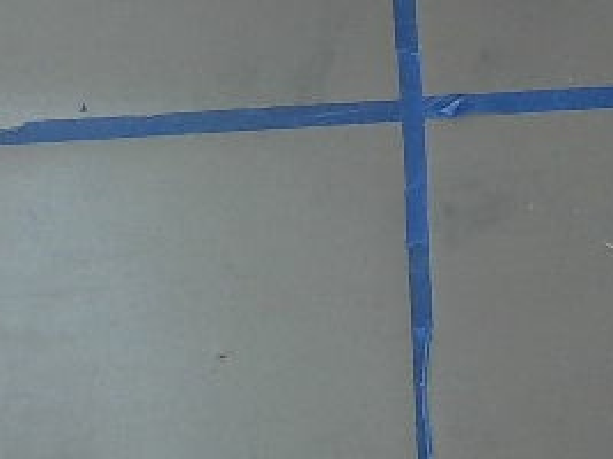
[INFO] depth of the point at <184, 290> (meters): 0.50
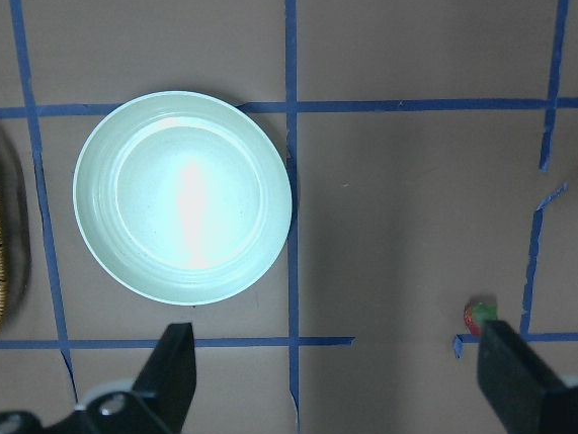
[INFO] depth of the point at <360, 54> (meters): 0.42
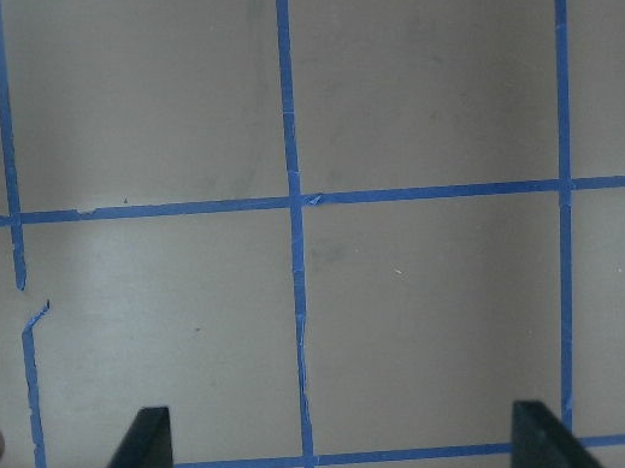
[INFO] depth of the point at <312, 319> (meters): 0.50
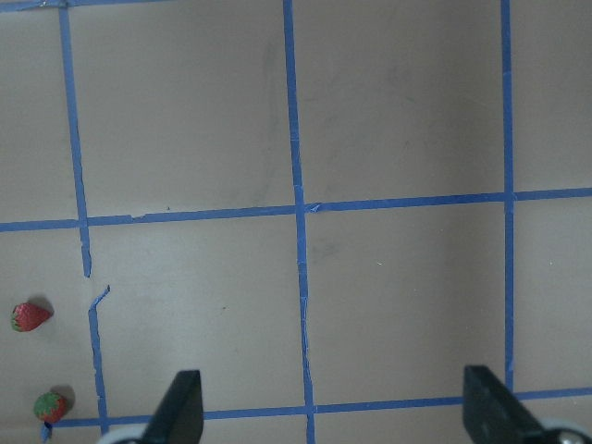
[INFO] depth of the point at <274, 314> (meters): 0.49
